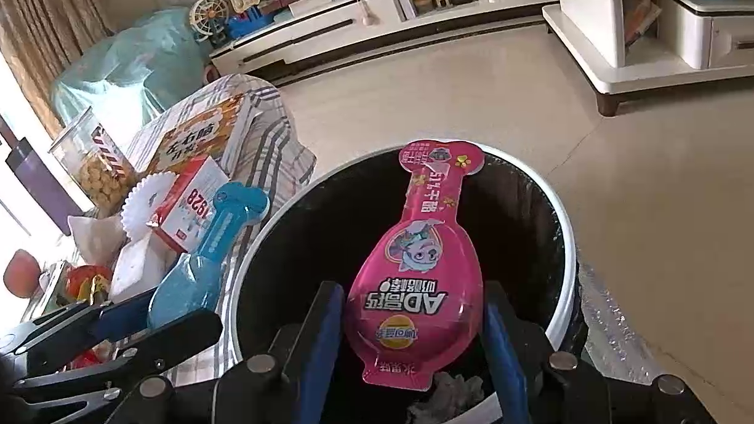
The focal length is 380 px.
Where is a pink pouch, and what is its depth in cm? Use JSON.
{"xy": [418, 288], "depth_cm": 11.0}
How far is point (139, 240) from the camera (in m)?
0.31
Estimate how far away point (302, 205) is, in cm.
26.3
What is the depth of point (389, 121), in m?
1.33
